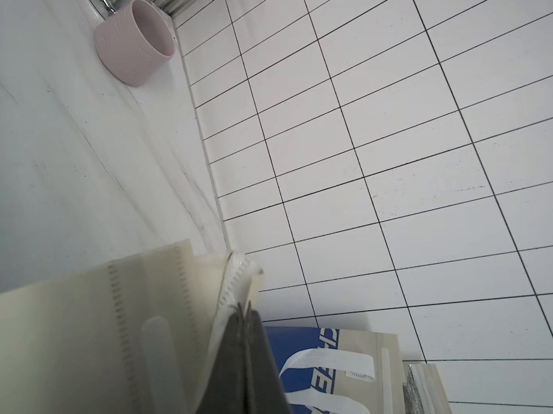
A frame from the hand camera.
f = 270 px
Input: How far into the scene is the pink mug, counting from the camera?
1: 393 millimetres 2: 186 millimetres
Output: 1
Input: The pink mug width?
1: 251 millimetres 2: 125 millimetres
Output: 2
